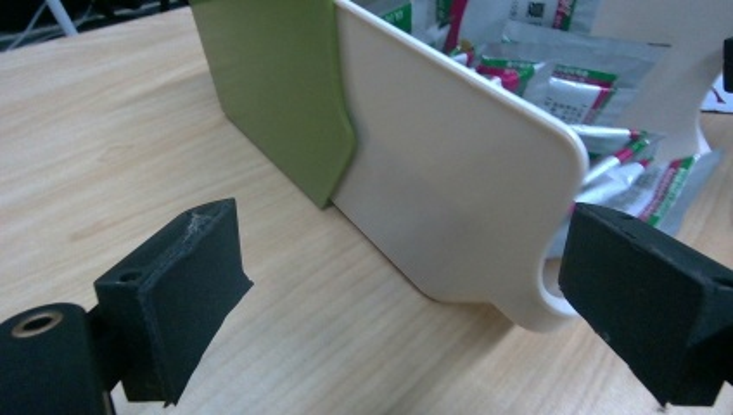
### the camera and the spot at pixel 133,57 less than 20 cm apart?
No.

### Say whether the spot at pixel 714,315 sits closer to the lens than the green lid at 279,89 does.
Yes.

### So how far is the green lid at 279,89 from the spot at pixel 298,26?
43 mm.

